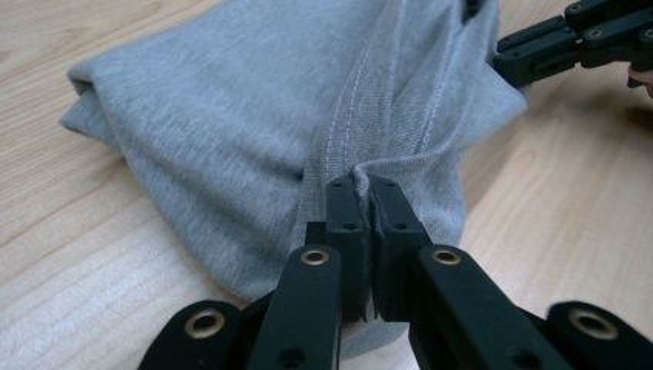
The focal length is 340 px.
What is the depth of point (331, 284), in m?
0.063
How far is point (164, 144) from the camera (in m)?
0.132
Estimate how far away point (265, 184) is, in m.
0.121
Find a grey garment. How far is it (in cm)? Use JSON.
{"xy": [287, 94], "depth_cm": 17.2}
